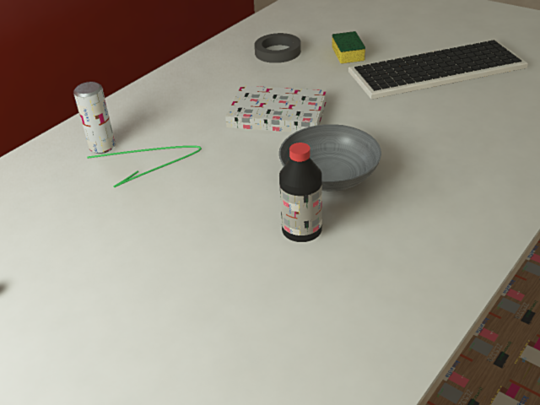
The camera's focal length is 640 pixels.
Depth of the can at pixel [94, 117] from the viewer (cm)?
Depth: 119.5 cm.
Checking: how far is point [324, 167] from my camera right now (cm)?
Its depth is about 116.9 cm.
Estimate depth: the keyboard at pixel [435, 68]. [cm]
Maybe 140.7 cm.
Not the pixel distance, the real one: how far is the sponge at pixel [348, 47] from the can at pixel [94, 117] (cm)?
Roughly 60.7 cm.
